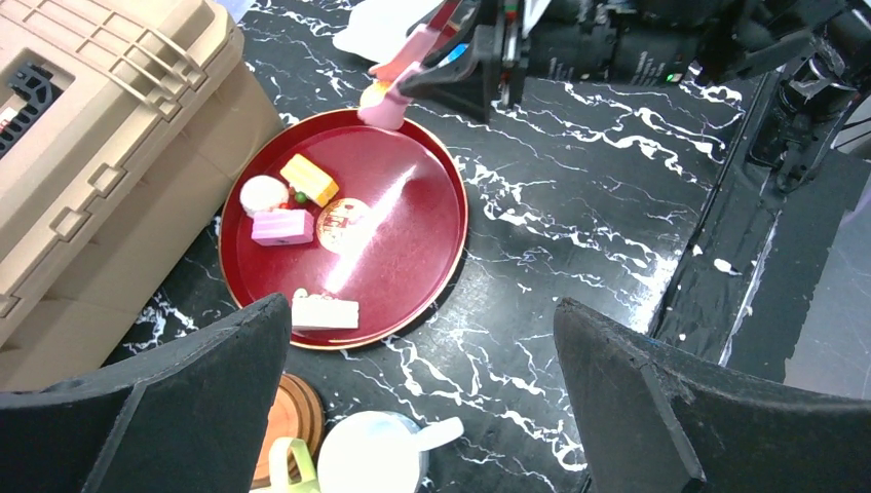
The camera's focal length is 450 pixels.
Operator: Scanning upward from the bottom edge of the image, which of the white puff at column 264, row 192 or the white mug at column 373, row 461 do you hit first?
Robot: The white mug
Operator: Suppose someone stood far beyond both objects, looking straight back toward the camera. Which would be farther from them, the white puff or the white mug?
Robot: The white mug
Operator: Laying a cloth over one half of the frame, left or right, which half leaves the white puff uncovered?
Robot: Right
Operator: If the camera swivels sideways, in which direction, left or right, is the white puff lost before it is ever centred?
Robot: Right
